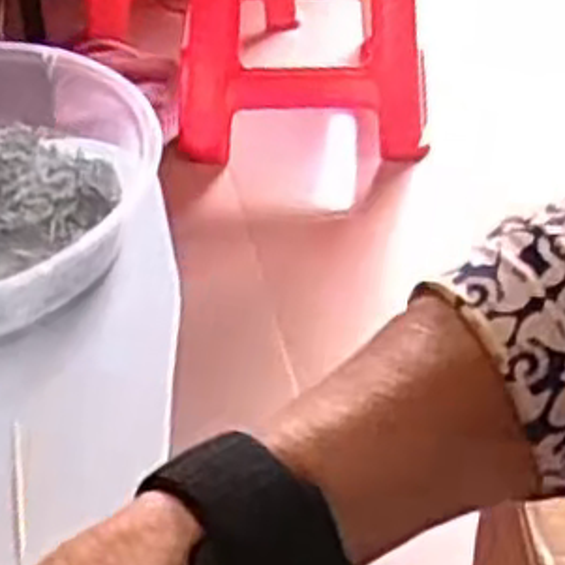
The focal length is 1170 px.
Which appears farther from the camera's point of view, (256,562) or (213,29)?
(213,29)

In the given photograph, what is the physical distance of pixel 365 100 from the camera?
192.5 centimetres

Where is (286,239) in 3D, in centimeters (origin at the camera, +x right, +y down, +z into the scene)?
(0.5, -7.0, 186.5)

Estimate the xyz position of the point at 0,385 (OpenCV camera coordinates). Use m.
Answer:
(-0.109, 0.039, 0.453)

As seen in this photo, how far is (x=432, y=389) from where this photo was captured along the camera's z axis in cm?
28.4

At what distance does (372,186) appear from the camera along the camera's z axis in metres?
1.978

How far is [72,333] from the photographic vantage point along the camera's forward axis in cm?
47.8

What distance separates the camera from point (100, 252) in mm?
470

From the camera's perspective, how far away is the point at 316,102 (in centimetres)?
191.7

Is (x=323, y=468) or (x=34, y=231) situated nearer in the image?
(x=323, y=468)

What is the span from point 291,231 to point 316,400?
5.253ft

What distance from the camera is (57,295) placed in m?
0.466

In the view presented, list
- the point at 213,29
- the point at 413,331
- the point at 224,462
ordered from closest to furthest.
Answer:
the point at 224,462
the point at 413,331
the point at 213,29

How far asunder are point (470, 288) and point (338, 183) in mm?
1677

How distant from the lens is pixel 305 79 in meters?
1.890

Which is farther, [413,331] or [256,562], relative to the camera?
[413,331]

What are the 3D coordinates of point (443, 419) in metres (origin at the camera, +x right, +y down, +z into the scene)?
(0.038, 0.032, 0.286)

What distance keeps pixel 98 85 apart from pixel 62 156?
0.038 metres

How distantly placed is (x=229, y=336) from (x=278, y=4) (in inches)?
35.95

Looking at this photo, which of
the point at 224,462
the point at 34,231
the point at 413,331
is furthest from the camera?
the point at 34,231

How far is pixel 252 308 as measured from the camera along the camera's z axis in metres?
1.724

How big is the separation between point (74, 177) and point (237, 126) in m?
1.382

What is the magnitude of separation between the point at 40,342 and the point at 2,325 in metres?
0.018
